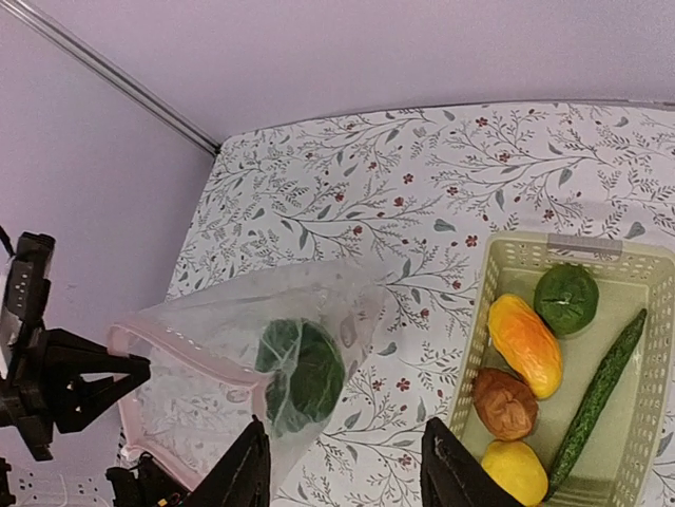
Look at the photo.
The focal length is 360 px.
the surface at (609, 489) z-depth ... 248 mm
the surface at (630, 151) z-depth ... 358 mm
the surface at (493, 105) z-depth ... 491 mm
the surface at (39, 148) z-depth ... 505 mm
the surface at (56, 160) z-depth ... 540 mm
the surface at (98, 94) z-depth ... 595 mm
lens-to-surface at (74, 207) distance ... 585 mm
